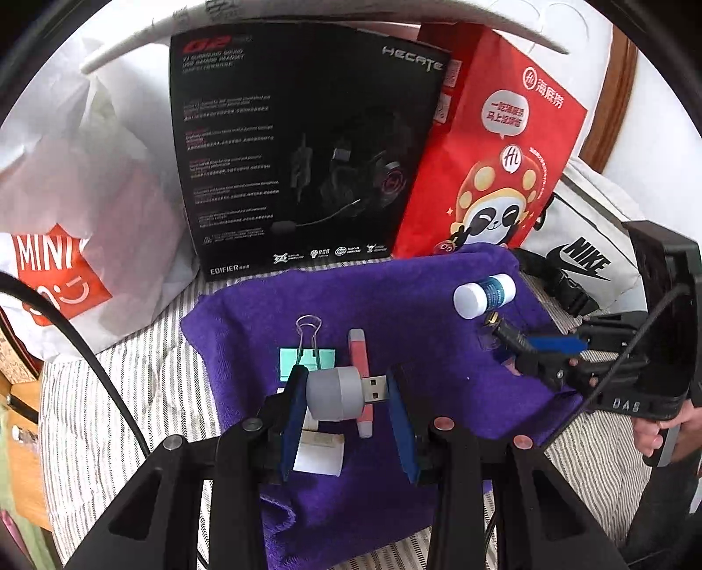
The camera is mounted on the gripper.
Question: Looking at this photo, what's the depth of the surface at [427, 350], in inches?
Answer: About 9.2 inches.

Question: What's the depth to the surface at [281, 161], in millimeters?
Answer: It's about 180 millimeters away.

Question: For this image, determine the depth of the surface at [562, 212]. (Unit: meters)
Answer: That's 0.291 meters.

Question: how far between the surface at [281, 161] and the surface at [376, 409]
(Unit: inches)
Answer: approx 8.0 inches

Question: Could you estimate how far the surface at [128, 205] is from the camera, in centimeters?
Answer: Around 12.2 centimeters.

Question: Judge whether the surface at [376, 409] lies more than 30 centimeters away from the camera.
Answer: No

